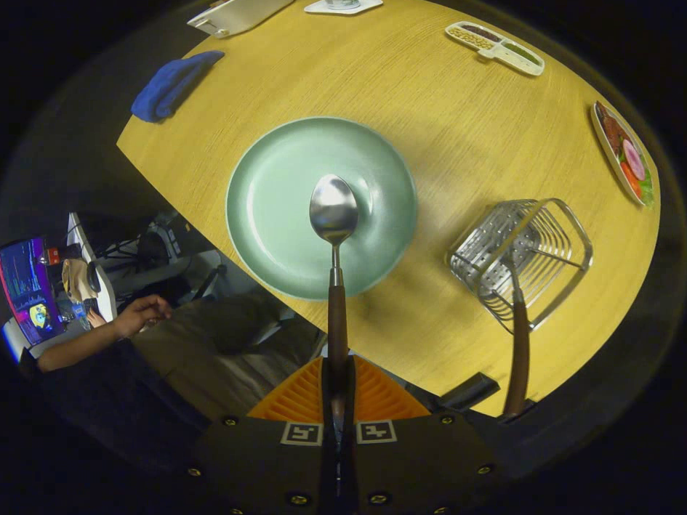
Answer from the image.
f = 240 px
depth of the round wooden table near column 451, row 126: 190 mm.
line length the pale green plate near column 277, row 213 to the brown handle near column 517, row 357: 258 mm.
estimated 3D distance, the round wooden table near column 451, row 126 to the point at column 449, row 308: 218 mm.
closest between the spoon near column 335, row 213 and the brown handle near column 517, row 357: The brown handle.
